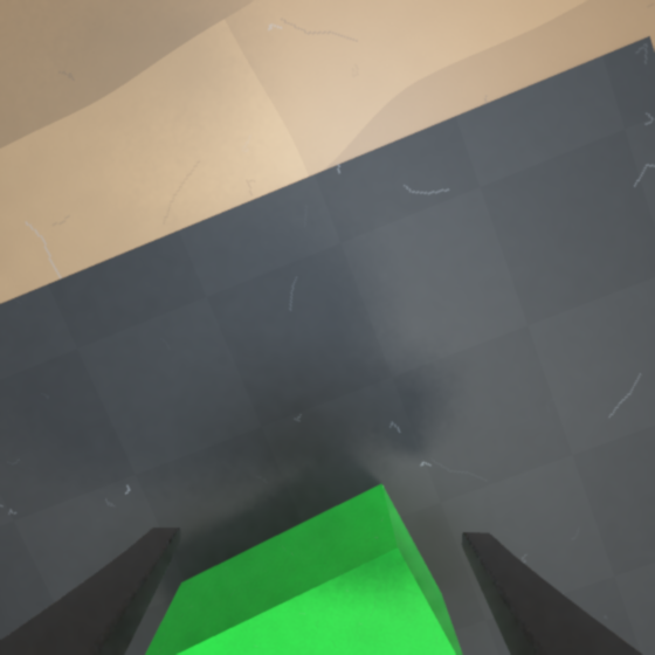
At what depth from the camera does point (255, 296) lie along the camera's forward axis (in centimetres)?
11.7

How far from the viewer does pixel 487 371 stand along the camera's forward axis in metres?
0.118

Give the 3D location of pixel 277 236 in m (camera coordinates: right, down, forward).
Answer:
(-0.014, -0.026, 0.115)

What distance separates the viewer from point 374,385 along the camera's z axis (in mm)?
119

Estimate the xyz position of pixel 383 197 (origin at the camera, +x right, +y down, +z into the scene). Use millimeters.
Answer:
(16, -37, 113)

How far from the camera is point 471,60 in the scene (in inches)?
4.32

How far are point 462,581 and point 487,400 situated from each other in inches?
2.30

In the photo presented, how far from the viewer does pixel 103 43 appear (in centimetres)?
11.1

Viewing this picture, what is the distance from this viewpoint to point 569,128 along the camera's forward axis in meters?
0.111

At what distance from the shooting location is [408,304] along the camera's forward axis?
4.58 inches

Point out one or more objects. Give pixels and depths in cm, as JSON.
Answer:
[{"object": "block", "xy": [316, 593], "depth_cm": 9.4}]

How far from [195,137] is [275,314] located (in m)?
0.054

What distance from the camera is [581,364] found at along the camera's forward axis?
11.7 cm

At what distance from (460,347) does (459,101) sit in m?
0.069

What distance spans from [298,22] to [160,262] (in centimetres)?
7.6
